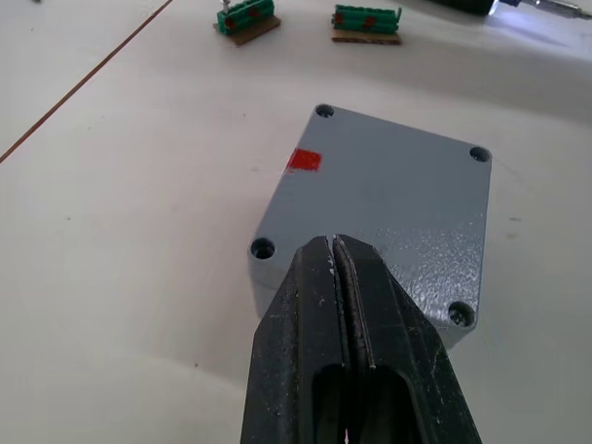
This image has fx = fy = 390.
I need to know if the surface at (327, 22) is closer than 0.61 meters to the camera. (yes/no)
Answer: yes
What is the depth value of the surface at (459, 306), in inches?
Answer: 4.4 inches
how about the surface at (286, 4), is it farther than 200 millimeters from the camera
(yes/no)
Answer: yes
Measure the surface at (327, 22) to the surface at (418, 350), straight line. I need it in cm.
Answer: 28.4 centimeters
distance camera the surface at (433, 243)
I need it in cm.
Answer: 12.0 centimeters
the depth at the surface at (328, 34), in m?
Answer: 0.280 meters
